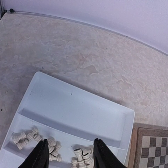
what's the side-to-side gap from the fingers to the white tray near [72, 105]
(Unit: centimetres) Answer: 0.8 cm to the right
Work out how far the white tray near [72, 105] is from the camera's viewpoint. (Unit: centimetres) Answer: Around 29.4 cm
